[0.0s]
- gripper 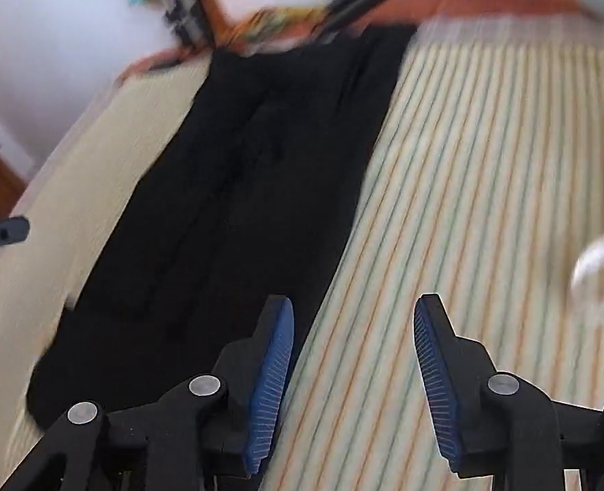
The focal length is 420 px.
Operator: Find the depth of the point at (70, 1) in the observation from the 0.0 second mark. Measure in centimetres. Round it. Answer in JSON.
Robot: {"answer_cm": 58}
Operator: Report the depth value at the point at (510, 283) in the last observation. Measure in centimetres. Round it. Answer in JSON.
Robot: {"answer_cm": 19}
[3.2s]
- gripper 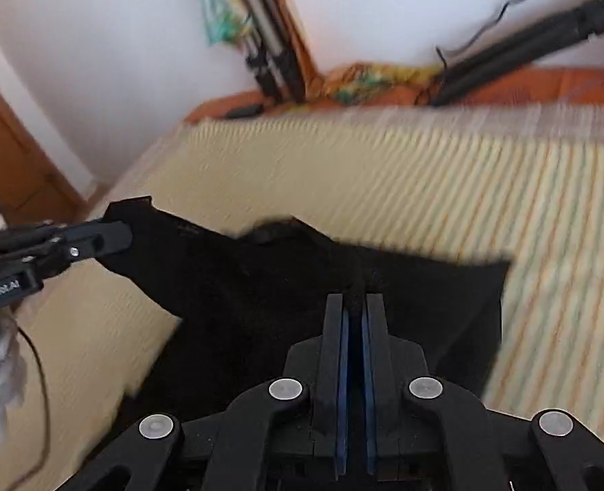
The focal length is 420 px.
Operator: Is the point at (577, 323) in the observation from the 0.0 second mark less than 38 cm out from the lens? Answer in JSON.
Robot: {"answer": true}
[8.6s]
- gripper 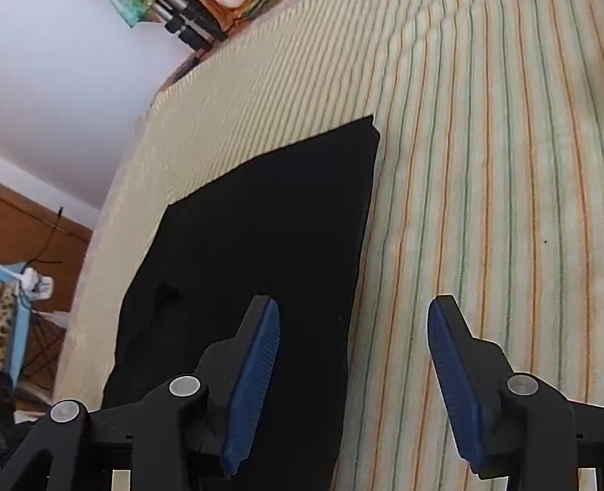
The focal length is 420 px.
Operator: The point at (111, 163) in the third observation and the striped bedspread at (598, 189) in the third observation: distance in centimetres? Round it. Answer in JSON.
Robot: {"answer_cm": 119}
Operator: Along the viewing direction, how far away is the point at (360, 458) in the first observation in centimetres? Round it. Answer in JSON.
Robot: {"answer_cm": 17}
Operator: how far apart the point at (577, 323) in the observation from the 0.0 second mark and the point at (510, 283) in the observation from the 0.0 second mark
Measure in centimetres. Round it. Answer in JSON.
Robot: {"answer_cm": 4}
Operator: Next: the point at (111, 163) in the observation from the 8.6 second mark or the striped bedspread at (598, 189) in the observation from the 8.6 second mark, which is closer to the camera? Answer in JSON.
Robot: {"answer": "striped bedspread at (598, 189) in the observation from the 8.6 second mark"}
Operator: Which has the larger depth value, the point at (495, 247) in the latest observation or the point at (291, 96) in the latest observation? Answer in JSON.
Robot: {"answer": "point at (291, 96) in the latest observation"}
